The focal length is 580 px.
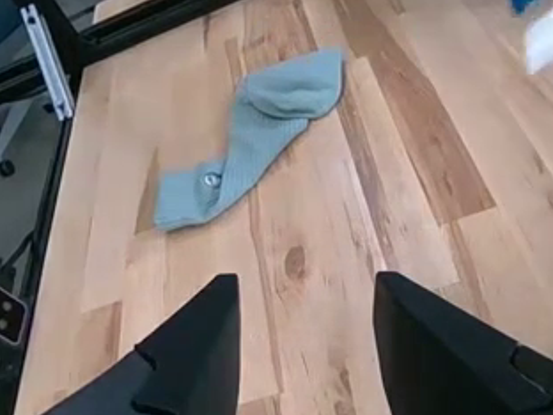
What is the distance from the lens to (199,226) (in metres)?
0.516

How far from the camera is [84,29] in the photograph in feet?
2.650

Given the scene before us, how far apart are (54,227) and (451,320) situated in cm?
57.0

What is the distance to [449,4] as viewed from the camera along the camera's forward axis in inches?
23.08

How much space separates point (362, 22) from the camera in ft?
2.049

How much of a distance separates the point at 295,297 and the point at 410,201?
0.116 m

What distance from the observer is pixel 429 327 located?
0.081 metres

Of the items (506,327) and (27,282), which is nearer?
(506,327)

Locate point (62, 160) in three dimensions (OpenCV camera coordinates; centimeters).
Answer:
(-25.4, -5.6, 67.1)

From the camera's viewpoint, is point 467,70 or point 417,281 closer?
point 417,281

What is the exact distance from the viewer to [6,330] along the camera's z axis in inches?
18.95

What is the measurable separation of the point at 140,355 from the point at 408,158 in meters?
0.428

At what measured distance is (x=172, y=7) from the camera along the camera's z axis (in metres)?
0.785

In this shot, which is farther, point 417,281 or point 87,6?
point 87,6

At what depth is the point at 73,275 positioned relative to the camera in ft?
1.749

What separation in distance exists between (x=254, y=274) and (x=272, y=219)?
0.055 m

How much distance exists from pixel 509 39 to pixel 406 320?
504 mm

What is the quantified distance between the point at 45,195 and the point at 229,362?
0.600 metres

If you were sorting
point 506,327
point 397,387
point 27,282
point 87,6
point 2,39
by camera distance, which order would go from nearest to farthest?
point 397,387
point 506,327
point 27,282
point 87,6
point 2,39

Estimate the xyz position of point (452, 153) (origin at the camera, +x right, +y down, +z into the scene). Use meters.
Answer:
(0.141, -0.043, 0.462)

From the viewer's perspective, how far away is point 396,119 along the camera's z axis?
0.510 meters

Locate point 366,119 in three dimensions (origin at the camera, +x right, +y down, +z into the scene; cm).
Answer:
(8.1, -8.0, 52.5)

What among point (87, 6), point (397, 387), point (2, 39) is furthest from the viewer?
point (2, 39)
